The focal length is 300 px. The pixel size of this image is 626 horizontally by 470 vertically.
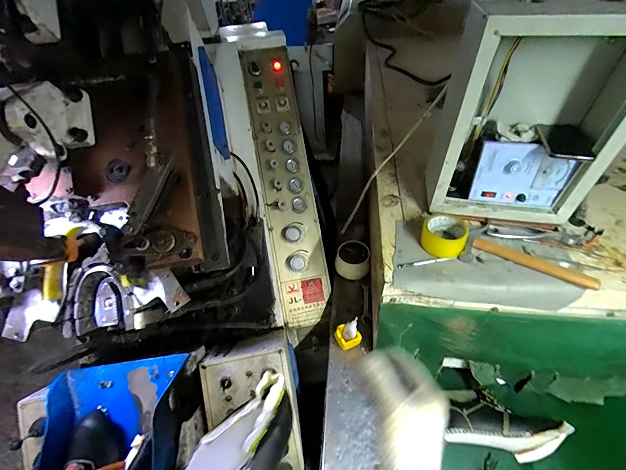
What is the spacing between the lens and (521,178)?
2.187ft

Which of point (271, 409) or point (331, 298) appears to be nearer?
point (271, 409)

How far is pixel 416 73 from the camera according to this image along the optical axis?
6.890 feet

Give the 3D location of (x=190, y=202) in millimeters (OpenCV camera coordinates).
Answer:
(-229, -62, 563)

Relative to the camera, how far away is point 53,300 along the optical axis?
1.939ft

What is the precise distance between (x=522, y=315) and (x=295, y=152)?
31.40 inches

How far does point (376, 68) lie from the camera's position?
1.553 meters

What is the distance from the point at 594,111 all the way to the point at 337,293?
80.0cm

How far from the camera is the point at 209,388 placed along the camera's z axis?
0.765 m

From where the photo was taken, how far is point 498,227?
69.3 centimetres

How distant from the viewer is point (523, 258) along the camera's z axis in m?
0.637

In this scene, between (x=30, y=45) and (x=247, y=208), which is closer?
(x=30, y=45)

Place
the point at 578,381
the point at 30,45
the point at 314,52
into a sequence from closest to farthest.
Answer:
the point at 30,45, the point at 578,381, the point at 314,52

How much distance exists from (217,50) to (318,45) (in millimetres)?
1324

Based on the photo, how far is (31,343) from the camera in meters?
1.734

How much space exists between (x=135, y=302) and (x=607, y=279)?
94.1 cm

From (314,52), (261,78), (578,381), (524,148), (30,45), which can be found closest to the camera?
(30,45)

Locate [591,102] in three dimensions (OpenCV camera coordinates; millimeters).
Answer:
(592, -282, 639)

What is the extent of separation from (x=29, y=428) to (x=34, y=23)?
0.884 meters

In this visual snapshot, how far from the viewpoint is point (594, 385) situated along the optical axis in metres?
0.752

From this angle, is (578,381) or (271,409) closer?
(271,409)

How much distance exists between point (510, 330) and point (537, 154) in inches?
15.13

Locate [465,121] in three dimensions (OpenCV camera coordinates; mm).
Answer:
(292, -219, 577)
